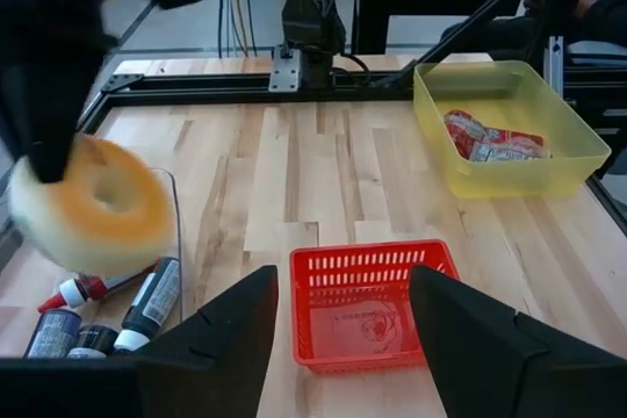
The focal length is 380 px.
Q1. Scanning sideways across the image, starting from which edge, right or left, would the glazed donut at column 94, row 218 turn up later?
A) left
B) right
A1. B) right

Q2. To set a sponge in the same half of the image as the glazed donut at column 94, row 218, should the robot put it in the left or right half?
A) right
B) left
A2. B) left

